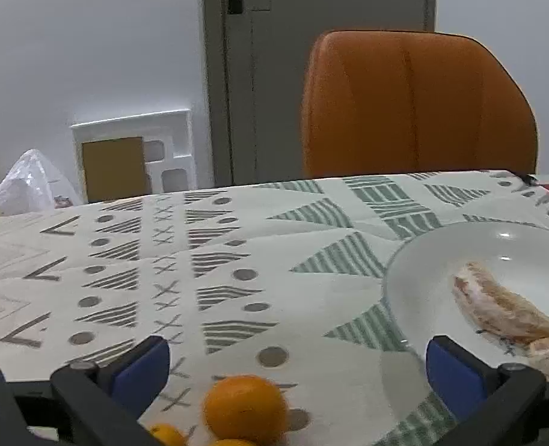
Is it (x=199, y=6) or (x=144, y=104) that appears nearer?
(x=199, y=6)

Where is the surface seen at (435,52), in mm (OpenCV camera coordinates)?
(294, -318, 748)

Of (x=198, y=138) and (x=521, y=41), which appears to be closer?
(x=521, y=41)

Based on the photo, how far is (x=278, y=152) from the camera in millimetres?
1708

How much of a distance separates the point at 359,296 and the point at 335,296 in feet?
0.056

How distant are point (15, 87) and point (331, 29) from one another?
3.947 feet

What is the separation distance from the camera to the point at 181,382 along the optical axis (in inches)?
9.56

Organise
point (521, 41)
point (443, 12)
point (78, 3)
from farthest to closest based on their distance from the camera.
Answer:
point (443, 12) > point (78, 3) > point (521, 41)

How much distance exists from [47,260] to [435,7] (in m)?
1.671

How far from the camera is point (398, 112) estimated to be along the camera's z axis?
74.3 cm

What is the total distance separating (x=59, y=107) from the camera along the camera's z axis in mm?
1502

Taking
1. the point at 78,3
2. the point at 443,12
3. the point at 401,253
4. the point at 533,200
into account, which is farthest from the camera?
the point at 443,12

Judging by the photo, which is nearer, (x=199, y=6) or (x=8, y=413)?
(x=8, y=413)

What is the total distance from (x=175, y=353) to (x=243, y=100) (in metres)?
1.447

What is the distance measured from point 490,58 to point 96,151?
133.8 centimetres

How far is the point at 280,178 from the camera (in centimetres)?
175.4

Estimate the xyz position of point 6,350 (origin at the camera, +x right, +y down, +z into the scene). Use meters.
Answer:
(-0.191, 0.088, 0.267)

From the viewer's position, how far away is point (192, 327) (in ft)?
0.930

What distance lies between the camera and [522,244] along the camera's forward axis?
1.038 feet

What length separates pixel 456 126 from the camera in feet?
2.509

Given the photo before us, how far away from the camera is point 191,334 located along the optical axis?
10.89 inches

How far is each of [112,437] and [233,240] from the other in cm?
32.2

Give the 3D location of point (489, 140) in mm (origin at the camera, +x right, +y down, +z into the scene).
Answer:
(398, -156, 755)
